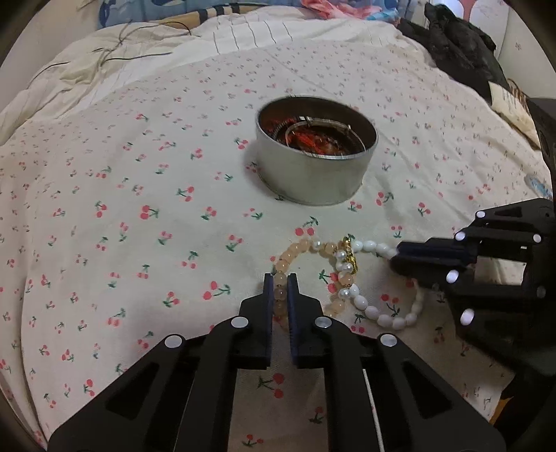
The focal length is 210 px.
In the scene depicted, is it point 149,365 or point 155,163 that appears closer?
point 149,365

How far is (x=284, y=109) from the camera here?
177mm

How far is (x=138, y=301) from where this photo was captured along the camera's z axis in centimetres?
12.3

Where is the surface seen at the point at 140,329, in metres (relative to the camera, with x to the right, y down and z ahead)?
(-0.089, 0.067, 0.108)

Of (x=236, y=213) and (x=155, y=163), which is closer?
(x=236, y=213)

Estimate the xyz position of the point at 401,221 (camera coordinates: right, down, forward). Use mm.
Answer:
(106, -4, 160)

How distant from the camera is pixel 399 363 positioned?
5.3cm

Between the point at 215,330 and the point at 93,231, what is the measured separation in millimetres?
165

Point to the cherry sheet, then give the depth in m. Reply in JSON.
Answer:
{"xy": [139, 195], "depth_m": 0.161}

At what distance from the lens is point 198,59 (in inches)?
14.78

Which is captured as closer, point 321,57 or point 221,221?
point 221,221

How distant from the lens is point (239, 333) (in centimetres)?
7.4

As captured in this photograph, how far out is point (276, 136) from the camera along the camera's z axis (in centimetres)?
16.4

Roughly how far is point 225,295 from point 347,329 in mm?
81

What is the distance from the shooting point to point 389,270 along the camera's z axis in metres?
0.14

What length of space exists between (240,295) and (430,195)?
19.5 cm

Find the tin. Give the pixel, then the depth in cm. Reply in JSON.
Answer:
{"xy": [315, 181], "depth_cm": 14.5}

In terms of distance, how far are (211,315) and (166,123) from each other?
0.741 feet

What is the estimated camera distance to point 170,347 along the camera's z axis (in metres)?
0.06
